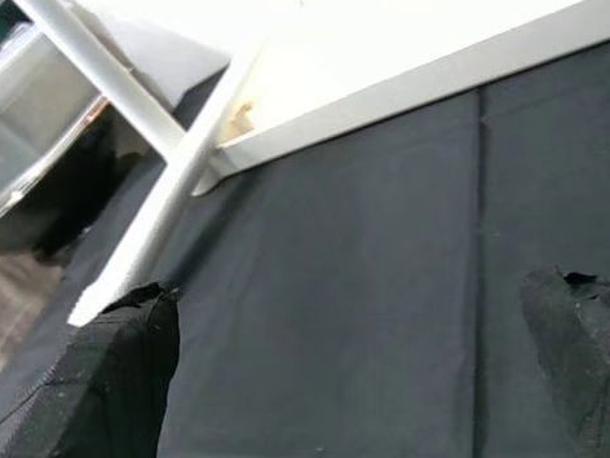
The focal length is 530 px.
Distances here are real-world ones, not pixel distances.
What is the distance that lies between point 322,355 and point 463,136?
0.175 meters

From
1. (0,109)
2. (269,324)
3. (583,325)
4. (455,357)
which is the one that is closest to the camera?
(583,325)

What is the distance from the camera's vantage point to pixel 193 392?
0.350m

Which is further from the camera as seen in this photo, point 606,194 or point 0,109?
point 0,109

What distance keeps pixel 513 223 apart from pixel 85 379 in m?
0.254

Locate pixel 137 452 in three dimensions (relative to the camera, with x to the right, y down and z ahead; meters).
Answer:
(-0.026, 0.034, 0.079)

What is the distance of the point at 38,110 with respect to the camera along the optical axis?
706 millimetres

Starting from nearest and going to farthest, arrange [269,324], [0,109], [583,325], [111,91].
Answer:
[583,325], [269,324], [111,91], [0,109]

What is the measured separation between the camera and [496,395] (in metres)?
0.222

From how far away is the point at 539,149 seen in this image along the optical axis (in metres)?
0.304

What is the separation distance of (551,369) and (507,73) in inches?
12.37

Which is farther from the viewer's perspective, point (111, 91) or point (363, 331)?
point (111, 91)

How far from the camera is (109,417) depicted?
0.233 feet

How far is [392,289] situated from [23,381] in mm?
411

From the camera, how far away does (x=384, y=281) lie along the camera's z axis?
310 mm

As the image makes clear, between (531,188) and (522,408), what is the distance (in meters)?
0.127

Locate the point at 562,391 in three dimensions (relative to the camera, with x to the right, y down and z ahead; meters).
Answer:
(0.044, 0.028, 0.089)

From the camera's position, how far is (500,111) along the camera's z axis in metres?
0.348

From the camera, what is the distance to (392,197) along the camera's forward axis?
36.0 cm

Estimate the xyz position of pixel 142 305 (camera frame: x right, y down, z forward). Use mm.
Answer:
(-29, 14, 93)

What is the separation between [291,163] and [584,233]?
0.917 feet

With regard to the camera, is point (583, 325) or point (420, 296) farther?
point (420, 296)

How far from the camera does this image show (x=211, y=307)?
0.407m
